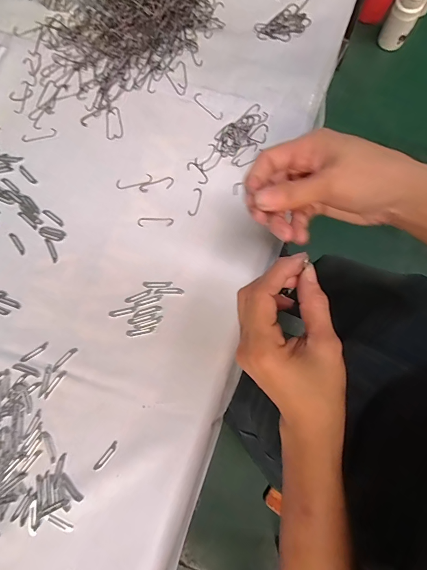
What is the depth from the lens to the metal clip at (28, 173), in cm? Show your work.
Edges: (19, 165), (36, 184)
Real size parallel to the image plane ≈ 3.1 cm
Apparent size = √((36 - 19)² + (184 - 165)²) = 25 px
Focal length ≈ 320 px
Distance = focal length · real size / apparent size = 320 · 3.1 / 25 = 39.7 cm
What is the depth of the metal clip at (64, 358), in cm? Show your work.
Edges: (52, 371), (77, 348)
Real size parallel to the image plane ≈ 3.9 cm
Apparent size = √((77 - 52)² + (371 - 348)²) = 34 px
Distance = focal length · real size / apparent size = 320 · 3.9 / 34 = 36.7 cm
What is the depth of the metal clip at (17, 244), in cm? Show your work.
Edges: (10, 233), (24, 254)
Real size parallel to the image plane ≈ 3.1 cm
Apparent size = √((24 - 10)² + (254 - 233)²) = 25 px
Distance = focal length · real size / apparent size = 320 · 3.1 / 25 = 39.7 cm
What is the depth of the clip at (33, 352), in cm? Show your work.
Edges: (20, 361), (48, 344)
Real size parallel to the image plane ≈ 3.7 cm
Apparent size = √((48 - 20)² + (361 - 344)²) = 33 px
Distance = focal length · real size / apparent size = 320 · 3.7 / 33 = 35.9 cm
